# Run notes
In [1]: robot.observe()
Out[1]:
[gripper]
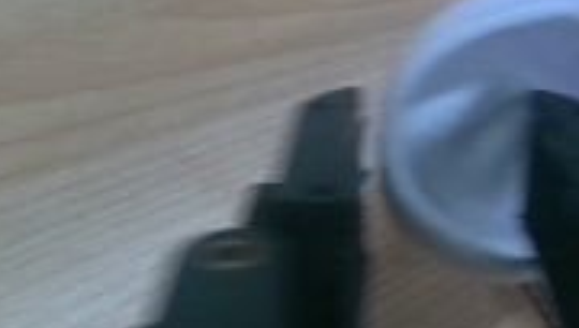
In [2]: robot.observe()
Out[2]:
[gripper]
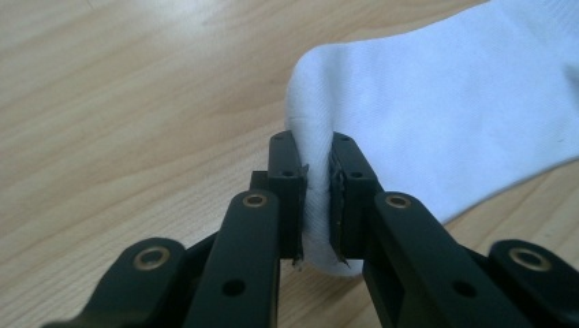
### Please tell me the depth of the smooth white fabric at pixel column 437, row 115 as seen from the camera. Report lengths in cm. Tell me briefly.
12.3 cm from the camera.

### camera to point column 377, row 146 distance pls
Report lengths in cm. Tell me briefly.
The depth is 11.6 cm.

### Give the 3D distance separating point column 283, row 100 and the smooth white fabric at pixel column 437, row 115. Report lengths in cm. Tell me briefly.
6.9 cm or so.

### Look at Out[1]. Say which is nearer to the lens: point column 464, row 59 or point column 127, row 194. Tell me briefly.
It's point column 464, row 59.

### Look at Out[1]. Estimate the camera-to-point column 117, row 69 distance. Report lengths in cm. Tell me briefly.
Somewhere near 15.1 cm.

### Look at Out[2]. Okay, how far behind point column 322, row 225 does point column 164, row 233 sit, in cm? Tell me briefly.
Point column 164, row 233 is 2.8 cm farther back.

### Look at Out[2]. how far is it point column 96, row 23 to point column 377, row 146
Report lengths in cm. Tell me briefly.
Just about 16.6 cm.

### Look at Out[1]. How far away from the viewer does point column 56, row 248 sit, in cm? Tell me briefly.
Around 13.3 cm.

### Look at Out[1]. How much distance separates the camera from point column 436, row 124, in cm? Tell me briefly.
11.6 cm.

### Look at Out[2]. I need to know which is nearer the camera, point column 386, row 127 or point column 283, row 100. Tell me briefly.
point column 386, row 127

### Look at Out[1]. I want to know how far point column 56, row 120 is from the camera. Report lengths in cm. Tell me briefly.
I'd say 14.4 cm.

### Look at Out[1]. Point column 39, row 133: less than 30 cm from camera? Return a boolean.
true

